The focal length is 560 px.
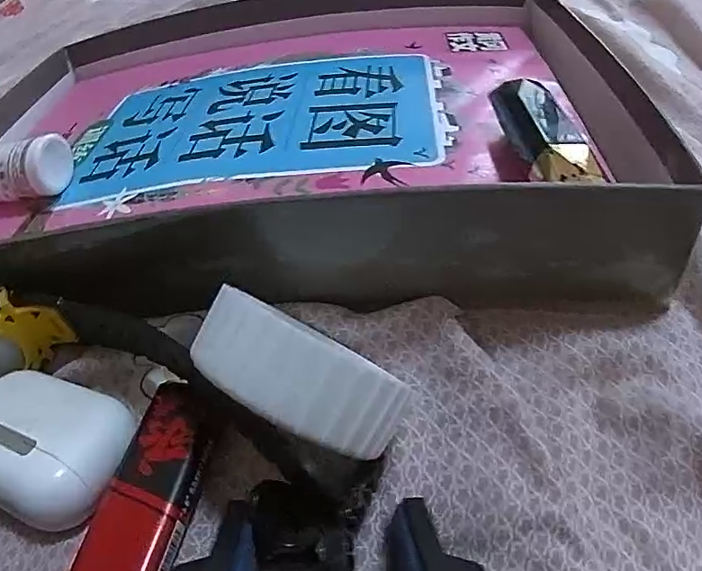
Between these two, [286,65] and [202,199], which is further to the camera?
[286,65]

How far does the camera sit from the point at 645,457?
0.379 ft

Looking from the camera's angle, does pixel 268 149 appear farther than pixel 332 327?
Yes

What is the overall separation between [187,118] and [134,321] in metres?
0.142

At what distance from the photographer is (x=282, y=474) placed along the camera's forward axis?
4.80 inches

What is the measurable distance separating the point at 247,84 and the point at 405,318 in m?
0.177

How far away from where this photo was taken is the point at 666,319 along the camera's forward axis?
14.3cm

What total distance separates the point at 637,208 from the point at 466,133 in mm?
94

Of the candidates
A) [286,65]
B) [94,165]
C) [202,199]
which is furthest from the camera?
[286,65]

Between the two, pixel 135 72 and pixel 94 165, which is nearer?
pixel 94 165

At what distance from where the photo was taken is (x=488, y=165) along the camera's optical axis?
0.188 metres

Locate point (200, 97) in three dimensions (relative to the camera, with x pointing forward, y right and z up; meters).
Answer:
(0.265, -0.075, 0.098)

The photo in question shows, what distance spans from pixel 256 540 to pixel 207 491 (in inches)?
0.91

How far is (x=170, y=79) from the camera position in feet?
0.978

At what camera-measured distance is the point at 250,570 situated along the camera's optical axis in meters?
0.097

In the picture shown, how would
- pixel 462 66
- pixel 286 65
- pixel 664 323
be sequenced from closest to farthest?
pixel 664 323, pixel 462 66, pixel 286 65

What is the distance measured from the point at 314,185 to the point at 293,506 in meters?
0.112

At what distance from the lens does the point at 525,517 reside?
0.358 feet

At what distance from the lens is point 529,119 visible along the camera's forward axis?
167 mm

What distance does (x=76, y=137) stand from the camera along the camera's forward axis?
0.263 metres

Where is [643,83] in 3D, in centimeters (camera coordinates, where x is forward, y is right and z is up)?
(23.5, 14.4, 10.6)

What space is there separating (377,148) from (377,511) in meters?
0.135

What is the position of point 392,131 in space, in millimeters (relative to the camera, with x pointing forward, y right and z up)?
(213, 17, 61)
